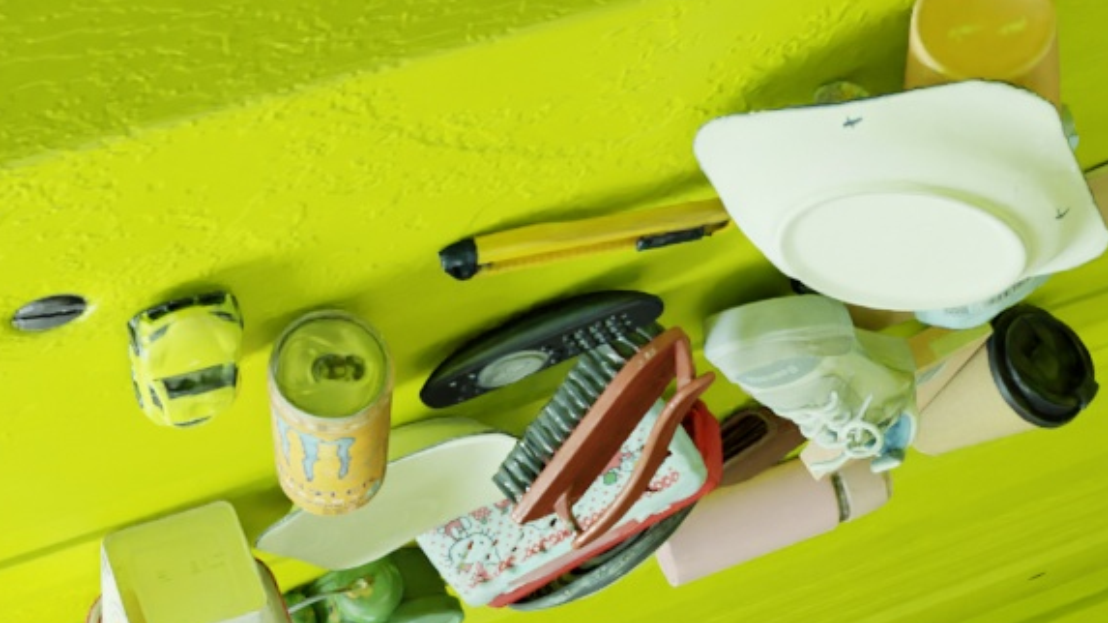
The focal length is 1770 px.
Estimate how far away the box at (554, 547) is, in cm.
115.2
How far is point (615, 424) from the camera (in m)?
0.959
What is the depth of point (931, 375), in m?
1.251
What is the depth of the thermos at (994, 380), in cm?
130.1
